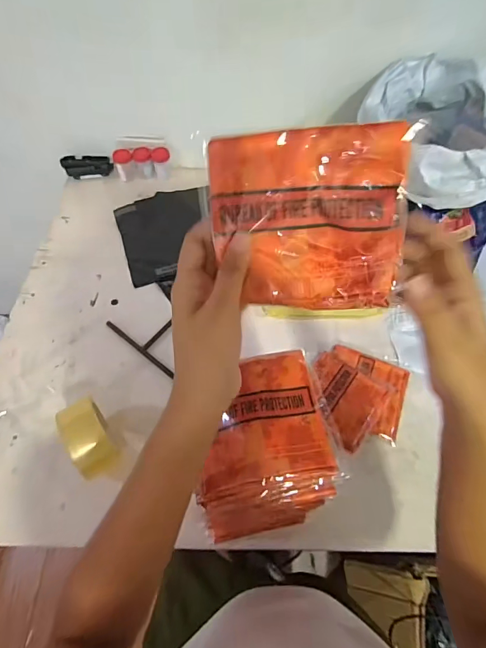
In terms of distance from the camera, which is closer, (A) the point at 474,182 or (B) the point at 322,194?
(B) the point at 322,194

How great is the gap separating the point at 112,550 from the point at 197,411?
118 mm

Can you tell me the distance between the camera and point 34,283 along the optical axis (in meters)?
0.73

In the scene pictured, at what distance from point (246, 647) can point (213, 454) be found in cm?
13.8

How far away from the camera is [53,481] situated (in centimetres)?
57.1

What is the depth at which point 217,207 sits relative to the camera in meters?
0.24

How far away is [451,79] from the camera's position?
2.197 feet

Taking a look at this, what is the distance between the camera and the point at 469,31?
1154 mm

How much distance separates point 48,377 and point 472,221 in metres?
0.81

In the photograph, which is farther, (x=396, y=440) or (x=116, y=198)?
(x=116, y=198)

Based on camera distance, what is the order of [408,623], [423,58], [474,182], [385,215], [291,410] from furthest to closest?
1. [408,623]
2. [423,58]
3. [474,182]
4. [291,410]
5. [385,215]

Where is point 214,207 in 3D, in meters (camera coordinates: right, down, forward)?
(-0.020, -0.080, 0.245)

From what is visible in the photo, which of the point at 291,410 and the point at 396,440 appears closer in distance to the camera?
the point at 291,410

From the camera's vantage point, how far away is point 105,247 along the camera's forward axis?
78.0cm

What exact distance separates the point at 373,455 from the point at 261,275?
1.512 feet

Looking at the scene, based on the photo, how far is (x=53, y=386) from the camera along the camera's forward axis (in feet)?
2.08

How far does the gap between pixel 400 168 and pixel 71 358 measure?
62.3 centimetres

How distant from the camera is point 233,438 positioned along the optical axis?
1.174 feet

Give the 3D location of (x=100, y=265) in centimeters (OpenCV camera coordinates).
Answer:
(-29.7, -12.4, 75.8)

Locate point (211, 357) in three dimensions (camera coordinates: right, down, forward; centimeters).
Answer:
(-2.1, 2.0, 24.0)

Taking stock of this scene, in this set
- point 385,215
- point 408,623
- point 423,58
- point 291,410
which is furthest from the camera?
point 408,623

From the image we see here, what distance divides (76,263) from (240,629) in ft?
2.18

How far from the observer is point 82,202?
856 mm
